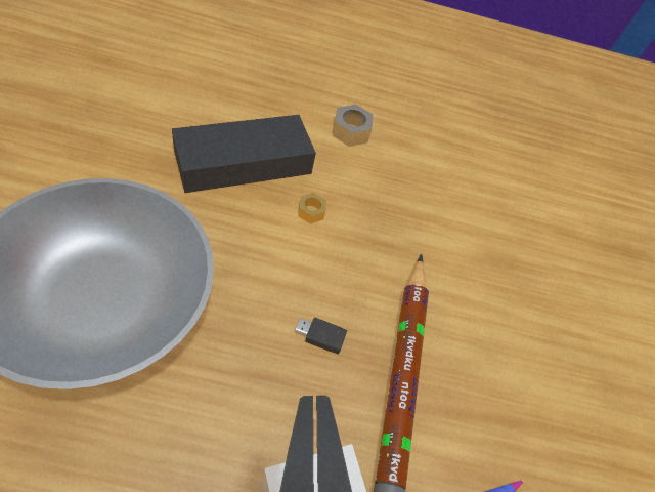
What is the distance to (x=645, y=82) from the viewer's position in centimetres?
47.0

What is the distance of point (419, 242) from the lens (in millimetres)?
323

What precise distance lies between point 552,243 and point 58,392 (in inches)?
11.83

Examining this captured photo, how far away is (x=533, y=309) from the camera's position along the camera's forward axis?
30.9 centimetres

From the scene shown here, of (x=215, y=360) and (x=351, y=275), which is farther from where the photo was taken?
(x=351, y=275)

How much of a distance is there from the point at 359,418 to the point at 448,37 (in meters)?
0.350

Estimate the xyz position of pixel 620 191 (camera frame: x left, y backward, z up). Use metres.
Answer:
(-0.218, -0.381, 0.041)

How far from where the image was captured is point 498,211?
349 millimetres

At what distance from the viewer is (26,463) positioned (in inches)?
8.66

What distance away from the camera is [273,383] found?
0.257 m

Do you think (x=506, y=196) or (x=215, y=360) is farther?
(x=506, y=196)

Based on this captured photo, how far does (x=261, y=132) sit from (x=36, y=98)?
0.151m

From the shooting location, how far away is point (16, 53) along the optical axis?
1.166 feet

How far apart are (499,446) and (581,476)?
0.141 ft

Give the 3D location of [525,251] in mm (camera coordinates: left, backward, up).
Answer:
(-128, -333, -4)

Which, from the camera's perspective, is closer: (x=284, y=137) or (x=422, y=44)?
(x=284, y=137)

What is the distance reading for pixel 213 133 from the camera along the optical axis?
0.317 metres
